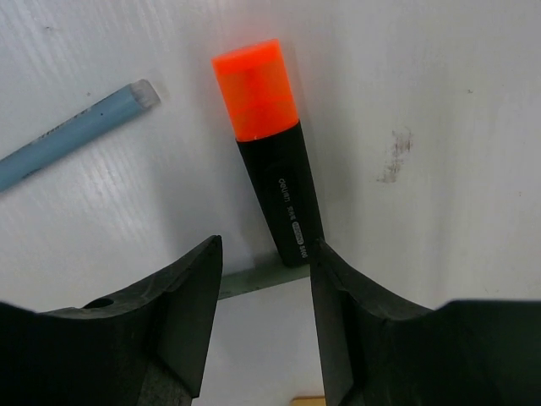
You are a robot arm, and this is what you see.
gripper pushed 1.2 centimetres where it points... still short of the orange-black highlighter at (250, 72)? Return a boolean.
True

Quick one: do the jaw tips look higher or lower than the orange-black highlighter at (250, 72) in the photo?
Lower

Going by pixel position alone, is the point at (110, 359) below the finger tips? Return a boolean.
True

